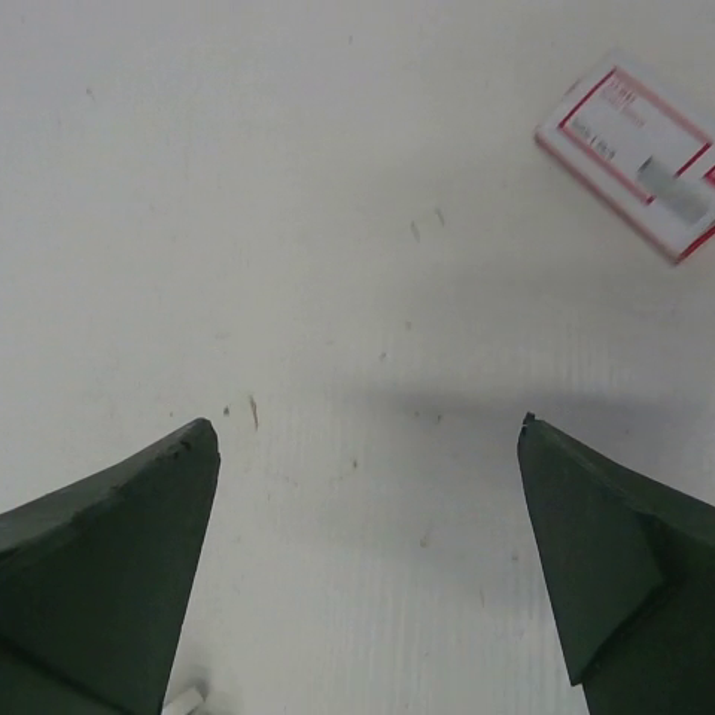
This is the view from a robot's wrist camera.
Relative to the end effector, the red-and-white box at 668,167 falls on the right.
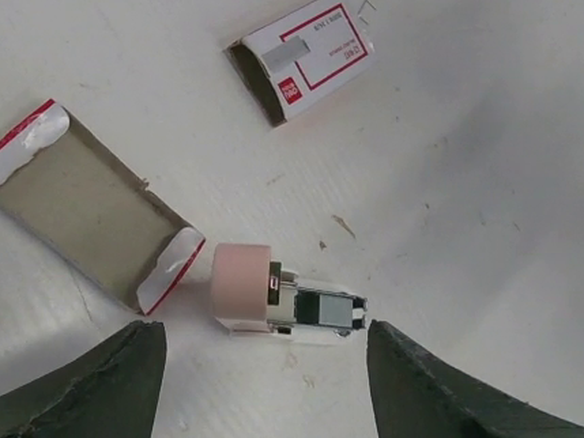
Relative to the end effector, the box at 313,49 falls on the right.
